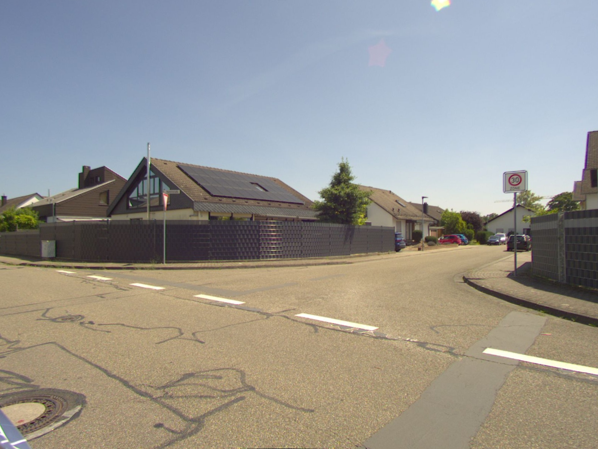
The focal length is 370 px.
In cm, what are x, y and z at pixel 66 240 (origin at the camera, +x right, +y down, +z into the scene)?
(-1161, 75, 1820)

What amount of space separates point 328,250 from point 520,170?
1051 centimetres

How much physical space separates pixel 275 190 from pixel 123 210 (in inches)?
489

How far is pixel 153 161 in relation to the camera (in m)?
26.6

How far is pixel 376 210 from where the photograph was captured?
42221 millimetres

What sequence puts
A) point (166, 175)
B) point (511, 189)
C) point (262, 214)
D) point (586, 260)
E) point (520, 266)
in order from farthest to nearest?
point (262, 214)
point (166, 175)
point (520, 266)
point (511, 189)
point (586, 260)

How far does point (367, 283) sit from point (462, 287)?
2.53 metres

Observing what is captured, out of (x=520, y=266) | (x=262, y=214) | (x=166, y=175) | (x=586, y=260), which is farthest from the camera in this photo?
(x=262, y=214)

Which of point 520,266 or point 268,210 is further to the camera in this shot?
point 268,210

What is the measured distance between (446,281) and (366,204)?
1263cm

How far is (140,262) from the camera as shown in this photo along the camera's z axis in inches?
649

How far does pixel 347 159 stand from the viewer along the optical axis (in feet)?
77.5

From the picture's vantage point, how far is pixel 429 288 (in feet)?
33.0

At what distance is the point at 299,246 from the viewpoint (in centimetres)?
1903

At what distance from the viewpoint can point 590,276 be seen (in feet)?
29.8

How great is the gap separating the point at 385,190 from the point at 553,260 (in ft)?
136

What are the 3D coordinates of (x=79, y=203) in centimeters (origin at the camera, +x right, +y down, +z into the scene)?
(-2056, -195, 3419)

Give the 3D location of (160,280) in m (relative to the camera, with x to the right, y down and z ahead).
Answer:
(-4.16, 1.64, 11.05)

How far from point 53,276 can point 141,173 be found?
53.2 feet

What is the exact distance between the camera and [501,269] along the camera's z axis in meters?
15.6

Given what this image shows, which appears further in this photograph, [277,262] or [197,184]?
[197,184]

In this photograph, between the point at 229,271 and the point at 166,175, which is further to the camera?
the point at 166,175

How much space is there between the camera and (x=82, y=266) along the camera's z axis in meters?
15.2
